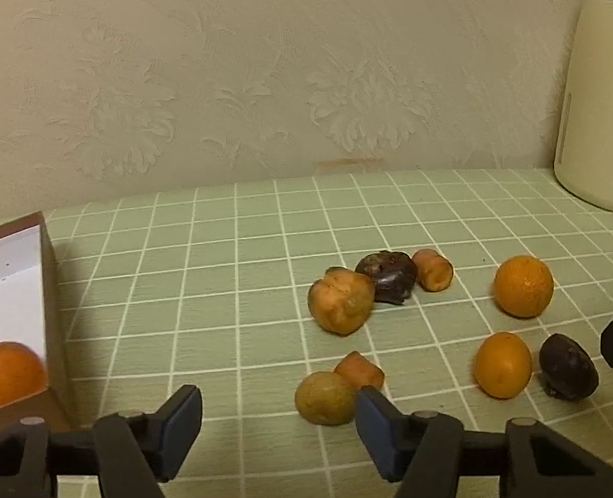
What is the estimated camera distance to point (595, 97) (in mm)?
352

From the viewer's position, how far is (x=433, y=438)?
8.6cm

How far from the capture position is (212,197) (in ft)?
1.325

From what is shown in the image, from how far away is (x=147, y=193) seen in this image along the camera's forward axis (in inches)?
17.69

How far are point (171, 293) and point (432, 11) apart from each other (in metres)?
0.360

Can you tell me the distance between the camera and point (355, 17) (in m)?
0.390

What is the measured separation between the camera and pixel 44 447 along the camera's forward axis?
7.3 cm

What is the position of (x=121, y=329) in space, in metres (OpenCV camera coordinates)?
(-0.115, 0.049, 0.259)

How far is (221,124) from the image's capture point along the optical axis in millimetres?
427

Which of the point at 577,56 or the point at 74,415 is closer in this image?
the point at 74,415

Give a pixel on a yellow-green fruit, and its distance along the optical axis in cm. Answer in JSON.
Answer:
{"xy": [323, 399], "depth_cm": 18.8}

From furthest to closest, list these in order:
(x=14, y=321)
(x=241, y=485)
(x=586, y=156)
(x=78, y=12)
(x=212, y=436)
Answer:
(x=586, y=156) → (x=78, y=12) → (x=14, y=321) → (x=212, y=436) → (x=241, y=485)

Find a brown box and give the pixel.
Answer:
(49, 265)

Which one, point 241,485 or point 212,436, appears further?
point 212,436

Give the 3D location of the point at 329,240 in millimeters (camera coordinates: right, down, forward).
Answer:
(17, -6, 340)

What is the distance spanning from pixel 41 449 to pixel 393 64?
17.19 inches

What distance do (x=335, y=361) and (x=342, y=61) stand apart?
0.301 metres

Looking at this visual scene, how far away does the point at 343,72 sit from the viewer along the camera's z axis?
16.41 inches

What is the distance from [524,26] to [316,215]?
0.320 m
